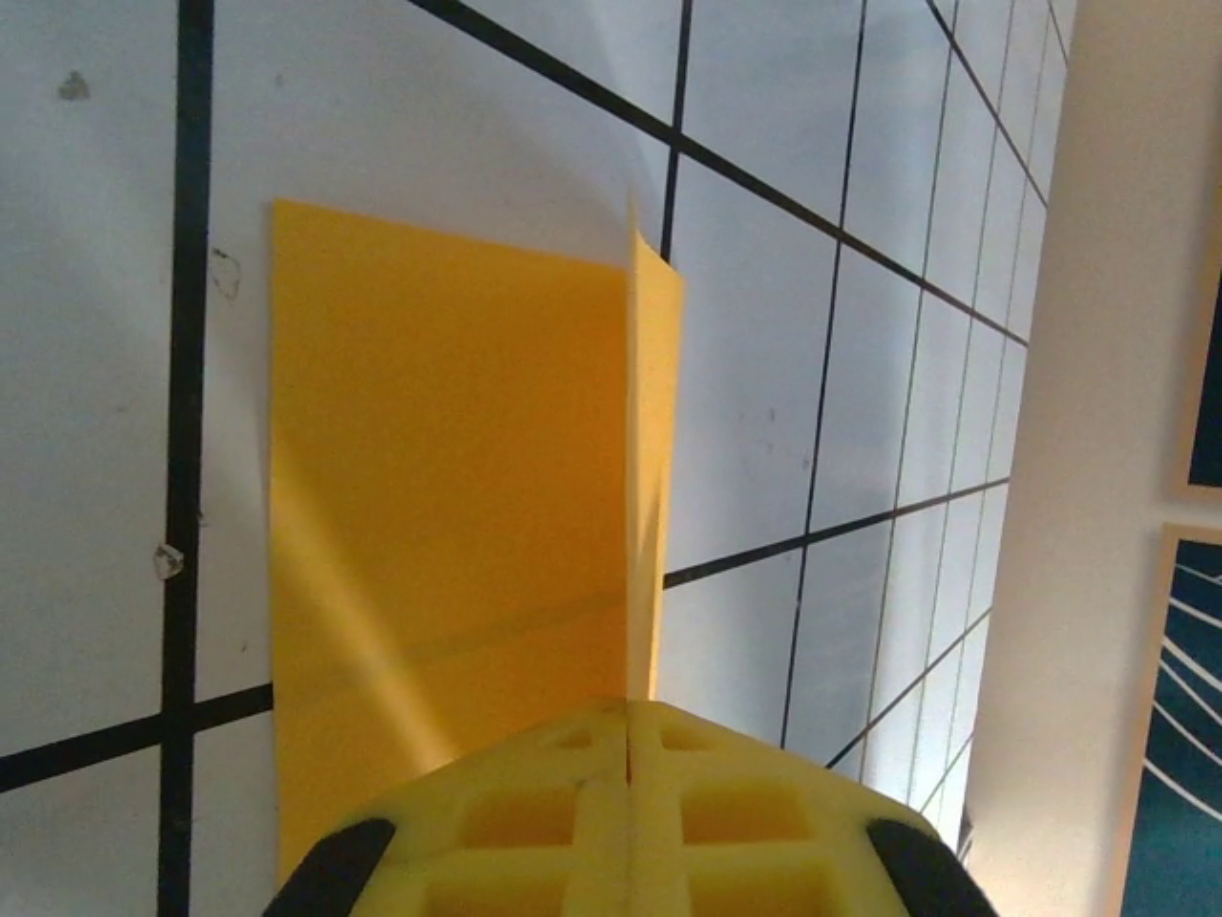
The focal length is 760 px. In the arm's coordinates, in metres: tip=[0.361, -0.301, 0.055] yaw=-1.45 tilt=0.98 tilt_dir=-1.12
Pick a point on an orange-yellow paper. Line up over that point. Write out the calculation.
Orange-yellow paper: at (472, 467)
Where the gripper would land: (391, 650)
Offset right in the image: about 0.018 m
Offset up in the image: about 0.026 m
Image right, in the arm's axes = (cos(yaw), sin(yaw)) = (cos(-1.45), sin(-1.45)) = (0.121, -0.993)
Image up, in the arm's axes = (-sin(yaw), cos(yaw)) = (0.993, 0.121)
Move = offset right * image right + offset up * image up = 0.018 * (0.121, -0.993) + 0.026 * (0.993, 0.121) = (0.028, -0.015) m
Target = tip + move = (0.361, -0.301) + (0.028, -0.015) = (0.389, -0.316) m
Length of the move = sqrt(0.028^2 + (-0.015)^2) = 0.032 m
Already lined up (within 0.02 m)? 0.032 >= 0.02, so no
